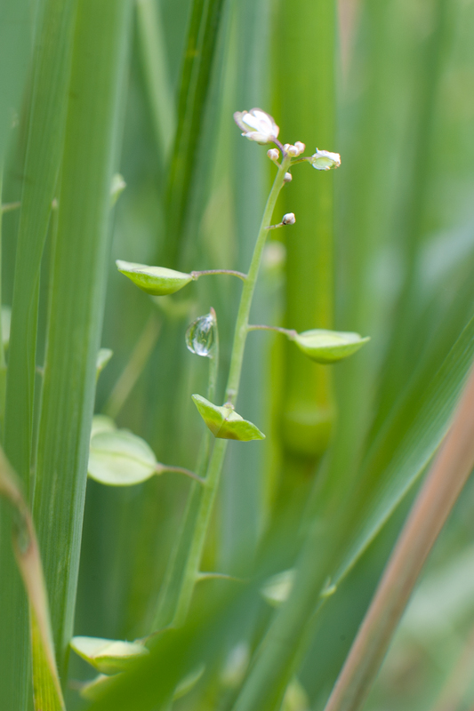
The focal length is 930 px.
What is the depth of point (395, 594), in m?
0.07
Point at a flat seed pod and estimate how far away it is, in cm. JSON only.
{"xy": [108, 652], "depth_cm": 7.0}
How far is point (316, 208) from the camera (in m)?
0.09
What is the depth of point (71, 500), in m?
0.07
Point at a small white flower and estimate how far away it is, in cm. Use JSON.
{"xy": [257, 125], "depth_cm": 6.6}
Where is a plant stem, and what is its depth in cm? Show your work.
Location: (206, 494)
Endpoints: (171, 622), (288, 156)
Span in pixels = √((288 - 171)² + (622 - 156)²) = 480 px
True span ≈ 3.8 cm
Depth = focal length × true span / span in pixels = 930 × 3.8 / 480 = 7.4 cm
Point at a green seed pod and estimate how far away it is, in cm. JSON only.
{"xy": [329, 344], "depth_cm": 7.3}
